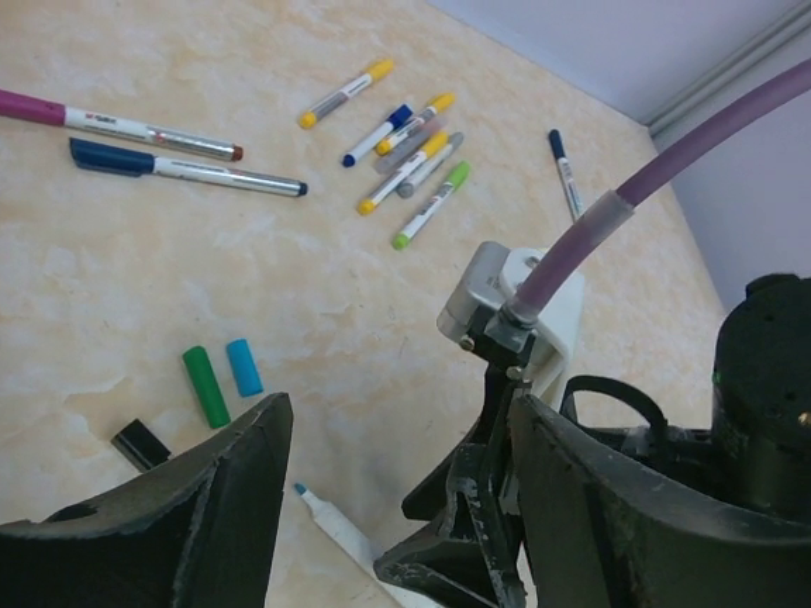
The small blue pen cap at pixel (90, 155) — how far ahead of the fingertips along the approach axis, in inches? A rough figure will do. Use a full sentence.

Along where the gripper points, the separation between its tips and the small blue pen cap at pixel (90, 155) is 7 inches.

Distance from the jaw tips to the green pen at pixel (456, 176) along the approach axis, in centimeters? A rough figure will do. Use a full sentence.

The remaining forward travel before the fingers are even with the green pen at pixel (456, 176) is 34 centimeters.

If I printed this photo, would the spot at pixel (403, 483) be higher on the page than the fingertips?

No.

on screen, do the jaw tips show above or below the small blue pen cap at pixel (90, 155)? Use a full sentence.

In the image, the jaw tips are below the small blue pen cap at pixel (90, 155).

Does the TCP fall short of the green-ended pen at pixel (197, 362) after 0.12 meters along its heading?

No

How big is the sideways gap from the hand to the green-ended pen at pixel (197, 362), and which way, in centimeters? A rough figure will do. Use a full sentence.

The lateral offset of the green-ended pen at pixel (197, 362) from the gripper fingertips is 10 centimeters to the left.

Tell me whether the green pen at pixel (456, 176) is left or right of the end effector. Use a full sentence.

The lateral correction needed for the green pen at pixel (456, 176) is to the right.

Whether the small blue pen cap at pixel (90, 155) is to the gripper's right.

No

